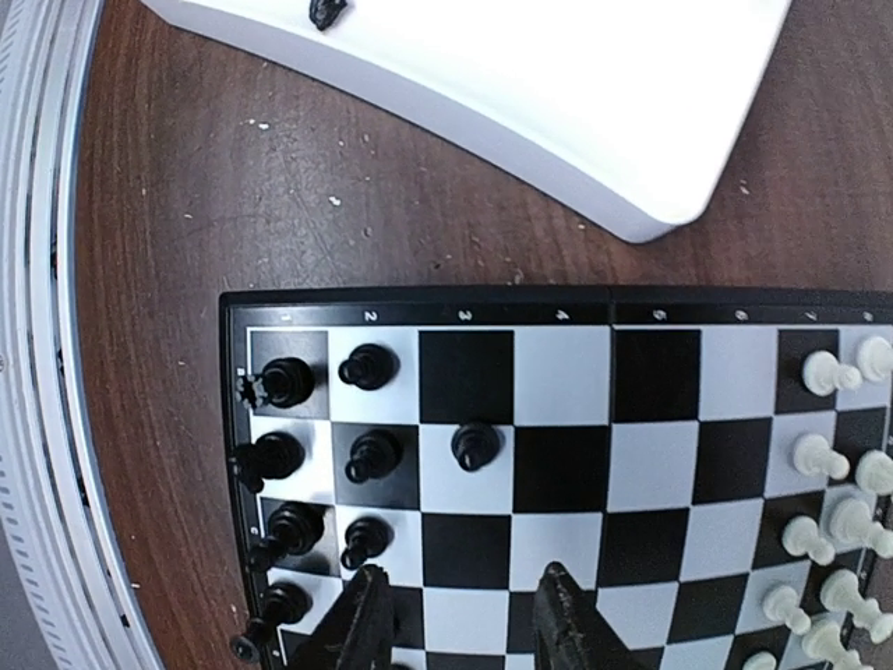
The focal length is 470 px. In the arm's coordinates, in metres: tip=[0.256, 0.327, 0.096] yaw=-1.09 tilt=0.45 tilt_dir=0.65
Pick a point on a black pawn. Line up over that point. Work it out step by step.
Black pawn: at (476, 440)
Going straight down, the gripper lands at: (475, 497)
Offset right in the picture: about 0.001 m
Offset up in the picture: about 0.021 m
Picture right, in the arm's axes = (cos(yaw), sin(yaw)) = (cos(-1.09), sin(-1.09)) = (0.462, -0.887)
Picture up, in the arm's axes = (-sin(yaw), cos(yaw)) = (0.887, 0.462)
Move = offset right * picture right + offset up * picture up = 0.001 * (0.462, -0.887) + 0.021 * (0.887, 0.462) = (0.019, 0.009) m
Goal = tip + move = (0.256, 0.327) + (0.019, 0.009) = (0.275, 0.336) m
Distance to move = sqrt(0.019^2 + 0.009^2) = 0.021 m
Already lined up (within 0.02 m)? 0.021 >= 0.02, so no
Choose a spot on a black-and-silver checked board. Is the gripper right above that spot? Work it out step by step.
Black-and-silver checked board: at (649, 411)
Going straight down, the gripper lands at: (475, 497)
Offset right in the picture: about 0.059 m
Offset up in the picture: about 0.028 m
Picture right, in the arm's axes = (cos(yaw), sin(yaw)) = (cos(-1.09), sin(-1.09)) = (0.462, -0.887)
Picture up, in the arm's axes = (-sin(yaw), cos(yaw)) = (0.887, 0.462)
Move = offset right * picture right + offset up * picture up = 0.059 * (0.462, -0.887) + 0.028 * (0.887, 0.462) = (0.052, -0.039) m
Goal = tip + move = (0.256, 0.327) + (0.052, -0.039) = (0.308, 0.288) m
Distance to move = sqrt(0.052^2 + (-0.039)^2) = 0.065 m
Lined up (within 0.02 m)? 0.065 >= 0.02, so no
